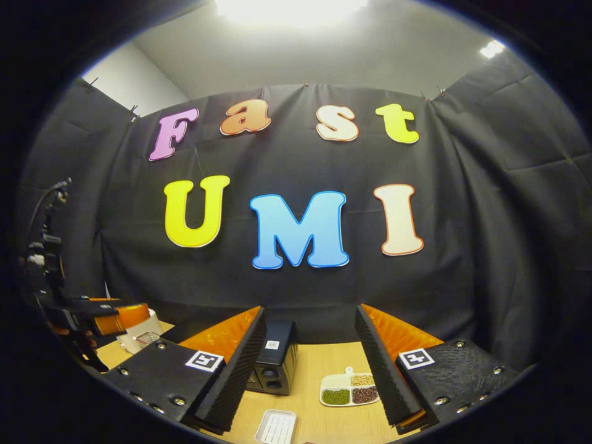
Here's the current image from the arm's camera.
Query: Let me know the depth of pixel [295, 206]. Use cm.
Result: That's 69.1 centimetres.
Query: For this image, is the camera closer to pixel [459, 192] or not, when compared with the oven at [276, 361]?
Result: no
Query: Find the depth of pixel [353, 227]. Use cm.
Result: Its depth is about 66.8 centimetres.
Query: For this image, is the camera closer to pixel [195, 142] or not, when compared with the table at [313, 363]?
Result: no
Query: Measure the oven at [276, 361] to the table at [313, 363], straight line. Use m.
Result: Approximately 0.261 metres.
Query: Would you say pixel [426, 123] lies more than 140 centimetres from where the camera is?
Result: no
